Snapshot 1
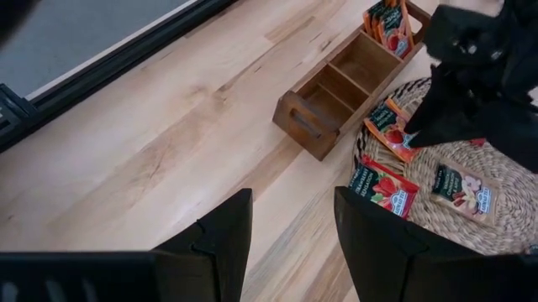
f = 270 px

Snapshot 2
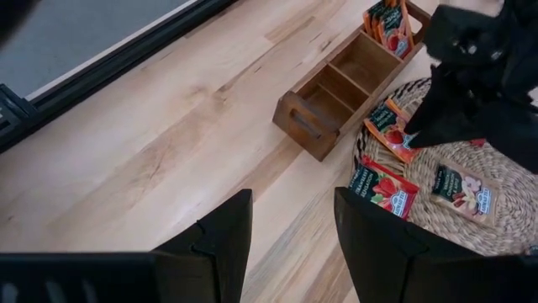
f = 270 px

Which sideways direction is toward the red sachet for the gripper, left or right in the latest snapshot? right
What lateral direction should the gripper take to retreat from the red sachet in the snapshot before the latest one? left
